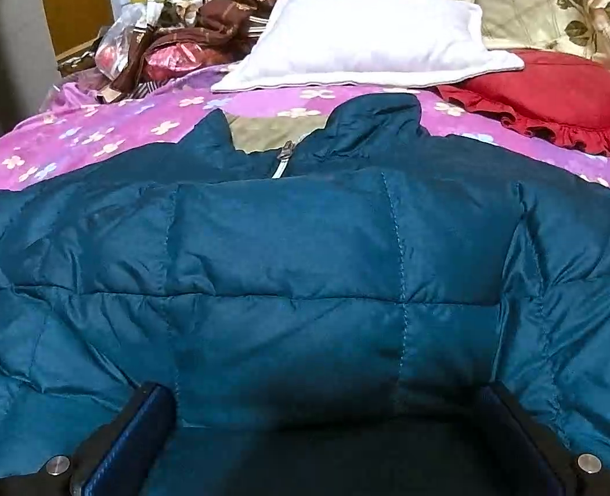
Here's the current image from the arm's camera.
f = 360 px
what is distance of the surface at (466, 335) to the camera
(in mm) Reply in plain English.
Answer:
Seen from the camera, the surface at (466, 335) lies at a depth of 111 mm.
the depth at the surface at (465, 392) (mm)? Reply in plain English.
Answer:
The surface at (465, 392) appears at a camera distance of 108 mm.
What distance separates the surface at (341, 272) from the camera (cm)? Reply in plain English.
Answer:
From the viewpoint of this photo, the surface at (341, 272) is 11.9 cm away.
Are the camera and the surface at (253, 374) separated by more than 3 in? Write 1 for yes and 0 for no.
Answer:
1
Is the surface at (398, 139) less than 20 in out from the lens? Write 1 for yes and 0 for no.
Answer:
1
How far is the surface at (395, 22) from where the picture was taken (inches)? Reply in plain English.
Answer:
The camera sees the surface at (395, 22) at a depth of 18.2 in.
